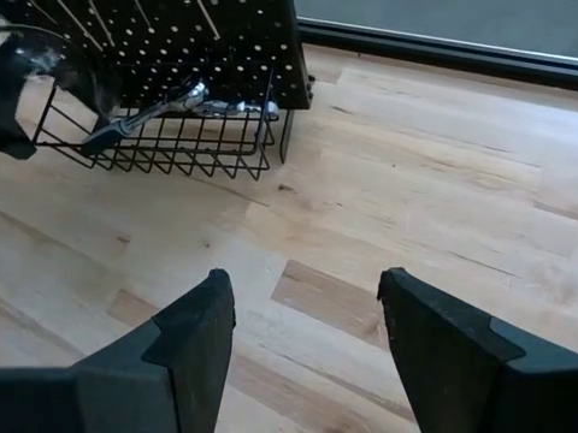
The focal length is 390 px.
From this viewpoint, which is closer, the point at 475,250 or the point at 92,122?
the point at 475,250

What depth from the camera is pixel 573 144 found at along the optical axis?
38.7 centimetres

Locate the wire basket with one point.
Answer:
[169, 138]

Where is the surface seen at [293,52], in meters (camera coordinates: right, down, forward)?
(0.004, -0.156, 0.368)

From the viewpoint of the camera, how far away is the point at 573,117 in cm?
39.8

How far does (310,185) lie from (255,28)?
164 mm

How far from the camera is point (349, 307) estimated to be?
1.196 feet

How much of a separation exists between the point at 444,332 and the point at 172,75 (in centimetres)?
42.0

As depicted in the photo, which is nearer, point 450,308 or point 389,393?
point 450,308

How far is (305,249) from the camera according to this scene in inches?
15.58

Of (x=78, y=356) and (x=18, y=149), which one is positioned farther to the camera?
(x=78, y=356)

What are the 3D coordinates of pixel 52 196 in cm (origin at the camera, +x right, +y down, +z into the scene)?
(-30.8, -2.6, 49.0)

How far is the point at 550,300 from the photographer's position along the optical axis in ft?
1.10

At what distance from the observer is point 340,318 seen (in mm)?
362

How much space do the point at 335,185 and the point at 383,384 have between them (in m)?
0.20

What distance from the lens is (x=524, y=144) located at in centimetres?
39.6

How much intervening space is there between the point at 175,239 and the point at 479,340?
1.300 feet

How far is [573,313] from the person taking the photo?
32.9cm
